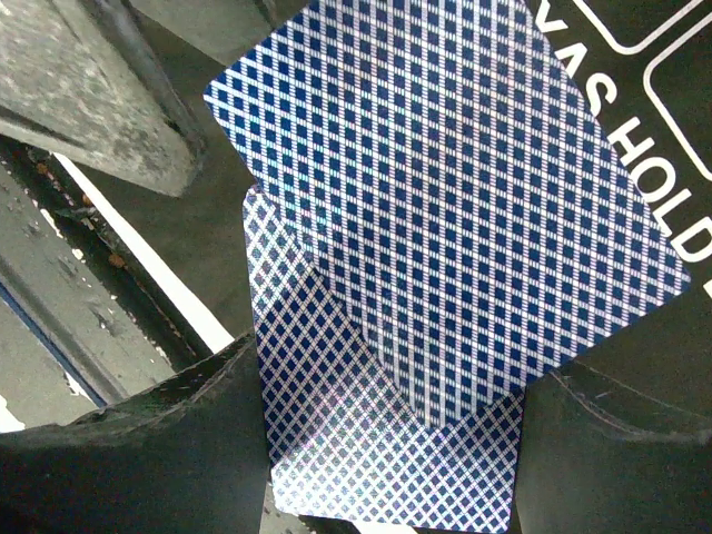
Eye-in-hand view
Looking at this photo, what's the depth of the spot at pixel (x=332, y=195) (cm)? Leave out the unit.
10.0

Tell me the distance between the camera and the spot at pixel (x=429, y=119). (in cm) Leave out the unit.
9.3

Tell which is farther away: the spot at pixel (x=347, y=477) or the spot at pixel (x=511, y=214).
spot at pixel (x=347, y=477)

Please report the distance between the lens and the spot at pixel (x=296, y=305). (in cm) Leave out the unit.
10.6

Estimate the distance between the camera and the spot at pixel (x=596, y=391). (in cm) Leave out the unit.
8.3

